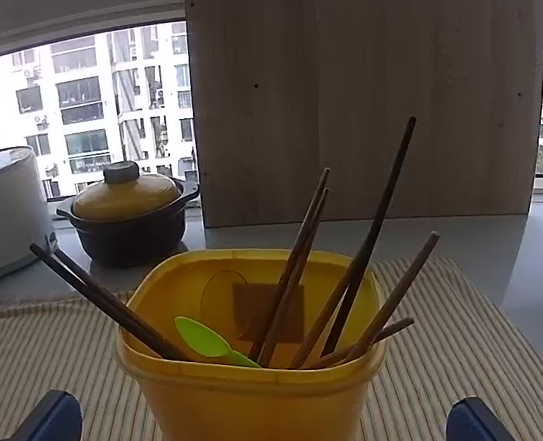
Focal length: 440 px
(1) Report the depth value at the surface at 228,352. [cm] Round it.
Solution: 23
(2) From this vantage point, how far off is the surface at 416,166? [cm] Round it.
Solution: 64
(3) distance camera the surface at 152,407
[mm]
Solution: 221
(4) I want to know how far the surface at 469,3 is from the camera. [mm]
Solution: 552
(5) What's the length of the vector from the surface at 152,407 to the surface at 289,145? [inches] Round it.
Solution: 18
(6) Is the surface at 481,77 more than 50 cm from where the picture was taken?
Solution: yes
